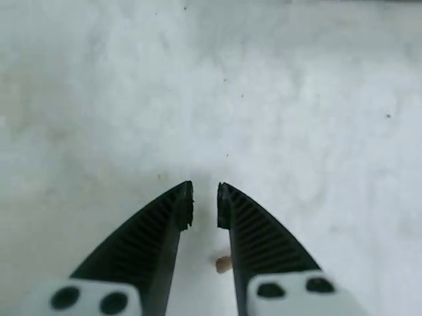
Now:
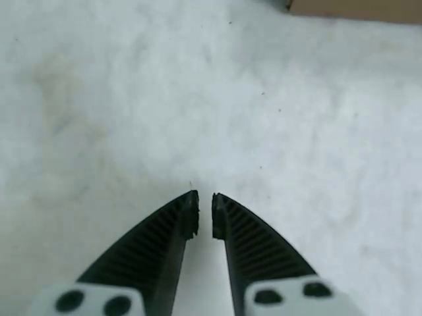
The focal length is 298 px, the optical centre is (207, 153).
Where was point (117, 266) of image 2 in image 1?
on the gripper
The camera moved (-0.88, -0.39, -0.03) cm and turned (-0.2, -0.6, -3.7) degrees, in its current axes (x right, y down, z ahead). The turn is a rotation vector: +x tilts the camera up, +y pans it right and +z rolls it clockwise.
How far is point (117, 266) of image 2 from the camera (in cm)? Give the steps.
In image 1: it moves with the camera, so can't triangulate
Estimated depth ≈ 8.8 cm
